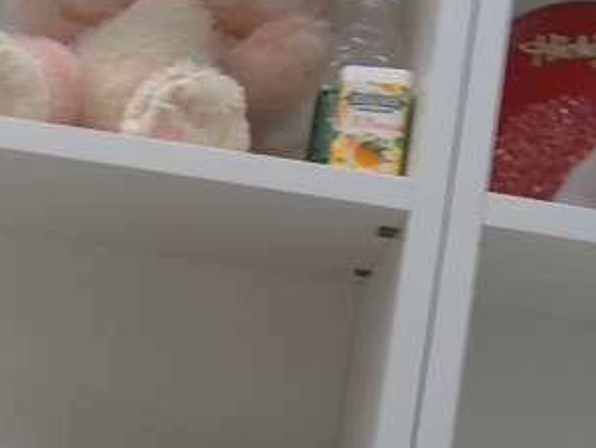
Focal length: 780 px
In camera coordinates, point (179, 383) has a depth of 62 centimeters.
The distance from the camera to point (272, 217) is 47 centimeters.
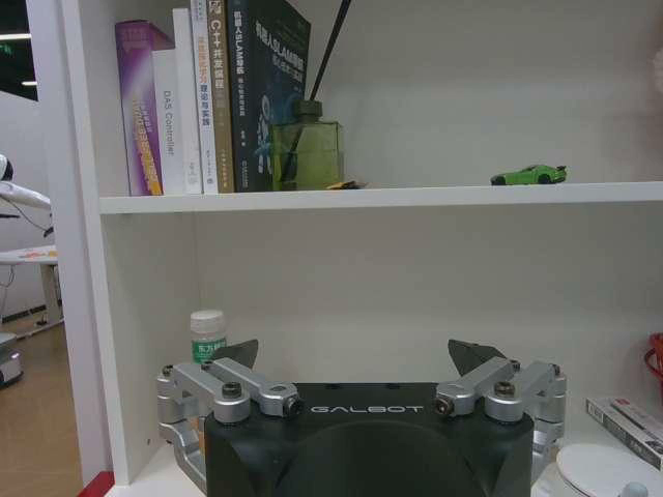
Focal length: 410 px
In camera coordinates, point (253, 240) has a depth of 67 centimeters.
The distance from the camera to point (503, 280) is 64 centimeters.
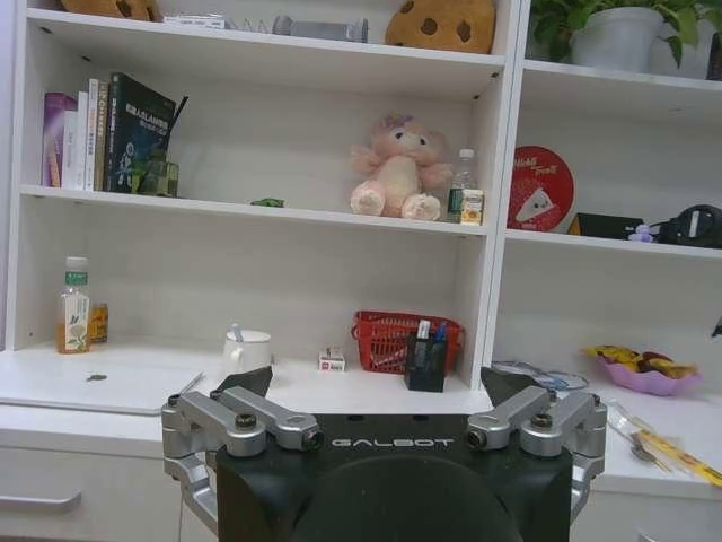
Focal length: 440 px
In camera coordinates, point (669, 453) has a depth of 67 centimeters.
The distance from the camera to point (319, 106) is 111 centimeters.
